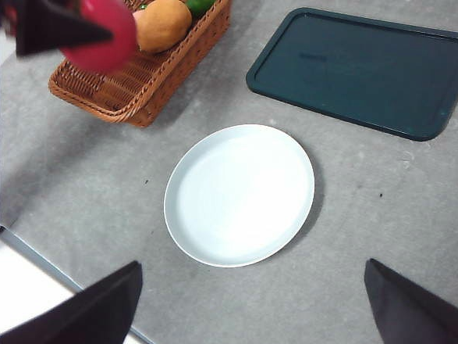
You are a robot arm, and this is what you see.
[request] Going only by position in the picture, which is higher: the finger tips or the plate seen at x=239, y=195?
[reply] The plate seen at x=239, y=195
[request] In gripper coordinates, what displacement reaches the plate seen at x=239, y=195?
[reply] Left: 1.7 cm, then down: 9.3 cm, then forward: 28.9 cm
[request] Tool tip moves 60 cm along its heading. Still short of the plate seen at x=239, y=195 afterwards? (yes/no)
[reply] No
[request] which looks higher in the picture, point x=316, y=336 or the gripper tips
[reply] The gripper tips
